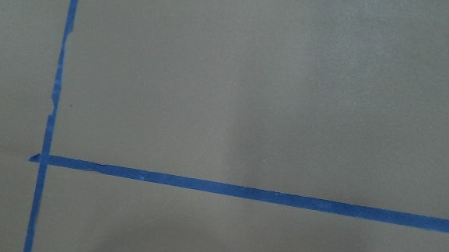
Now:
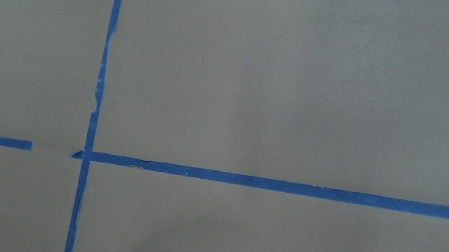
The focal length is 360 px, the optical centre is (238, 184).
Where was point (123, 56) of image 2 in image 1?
[79, 57]
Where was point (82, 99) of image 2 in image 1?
[39, 102]
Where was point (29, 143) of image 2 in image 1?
out of view
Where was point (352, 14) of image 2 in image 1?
[308, 14]
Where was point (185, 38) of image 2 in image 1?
[141, 39]
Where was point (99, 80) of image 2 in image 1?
[56, 82]
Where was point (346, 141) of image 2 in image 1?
[301, 145]
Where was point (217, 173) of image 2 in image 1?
[173, 178]
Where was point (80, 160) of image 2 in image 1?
[37, 164]
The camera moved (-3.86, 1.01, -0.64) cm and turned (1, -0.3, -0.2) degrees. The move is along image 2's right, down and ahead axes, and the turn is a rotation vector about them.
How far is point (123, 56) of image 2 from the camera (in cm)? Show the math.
Same point in image 1: (79, 57)
Lens distortion: small
With the camera's turn undone = (79, 57) rotated by (-1, 0.3, 0.2) degrees = (83, 64)
Parallax in x = 83 - 123 = -40 px
Pixels from centre = 83 - 238 = -155 px
Depth = (focal length * move right - pixels from centre * move ahead) / parallax = (360 * (-3.86) - (-155) * (-0.64)) / (-40) = (-1389.6 - 99.2) / (-40) = -1488.8 / (-40) = 37.2 cm
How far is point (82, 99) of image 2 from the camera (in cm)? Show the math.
Same point in image 1: (39, 102)
Lens distortion: small
With the camera's turn undone = (39, 102) rotated by (-1, 0.3, 0.2) degrees = (42, 108)
Parallax in x = 42 - 82 = -40 px
Pixels from centre = 42 - 238 = -196 px
Depth = (focal length * move right - pixels from centre * move ahead) / parallax = (360 * (-3.86) - (-196) * (-0.64)) / (-40) = (-1389.6 - 125.44) / (-40) = -1515.04 / (-40) = 37.9 cm
